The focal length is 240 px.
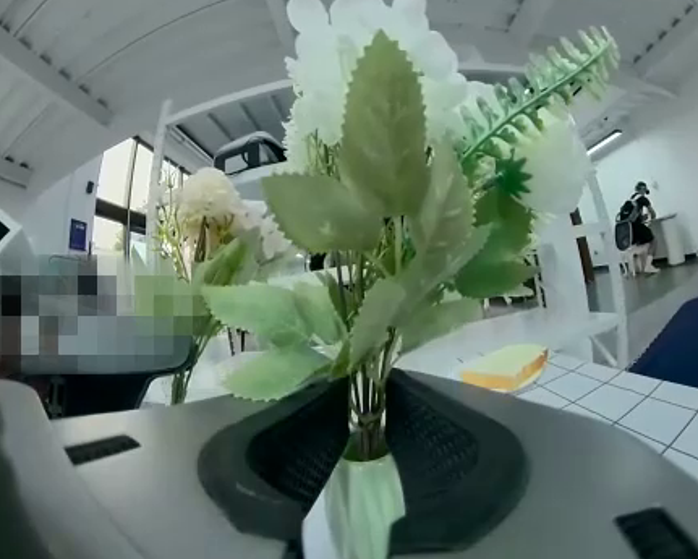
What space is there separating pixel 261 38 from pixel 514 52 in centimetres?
211.7

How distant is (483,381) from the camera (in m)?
0.35

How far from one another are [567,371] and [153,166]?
5.042 feet

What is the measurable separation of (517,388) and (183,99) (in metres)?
2.82

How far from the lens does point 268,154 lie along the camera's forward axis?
3.047 ft

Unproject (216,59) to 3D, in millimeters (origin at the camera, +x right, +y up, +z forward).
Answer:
(-1106, 1722, 1379)

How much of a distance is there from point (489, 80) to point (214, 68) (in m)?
2.07

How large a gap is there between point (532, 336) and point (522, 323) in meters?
0.26

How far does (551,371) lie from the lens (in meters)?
0.32

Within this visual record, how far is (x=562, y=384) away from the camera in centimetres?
27.6

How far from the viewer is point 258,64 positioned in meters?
1.49

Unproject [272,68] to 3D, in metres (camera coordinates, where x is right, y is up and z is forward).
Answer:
(-0.660, 1.713, 1.555)

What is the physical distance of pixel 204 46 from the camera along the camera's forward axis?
124.4cm

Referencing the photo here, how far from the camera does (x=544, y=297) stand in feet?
4.37

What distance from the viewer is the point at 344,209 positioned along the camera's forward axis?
9.3 cm

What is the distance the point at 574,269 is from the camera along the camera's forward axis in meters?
1.20

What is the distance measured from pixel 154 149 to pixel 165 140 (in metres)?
0.08

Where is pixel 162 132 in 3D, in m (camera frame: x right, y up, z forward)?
(-0.913, 0.680, 0.898)
